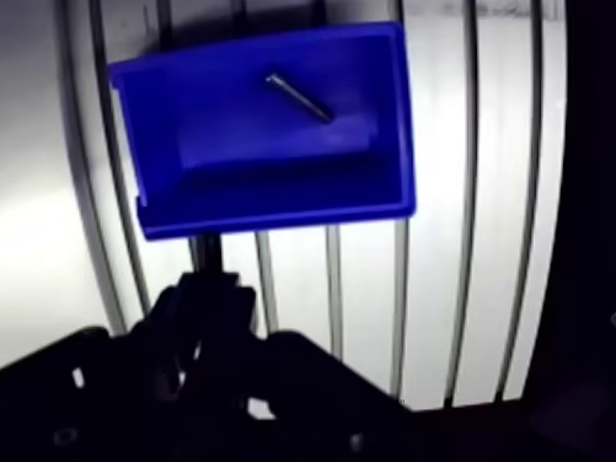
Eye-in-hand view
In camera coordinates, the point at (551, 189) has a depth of 0.317m.
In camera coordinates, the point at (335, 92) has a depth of 0.293m.
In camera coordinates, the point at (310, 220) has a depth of 0.251m.
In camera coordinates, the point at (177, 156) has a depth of 0.306m.
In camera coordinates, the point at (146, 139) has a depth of 0.281m.
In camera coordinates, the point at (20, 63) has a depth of 0.275m.
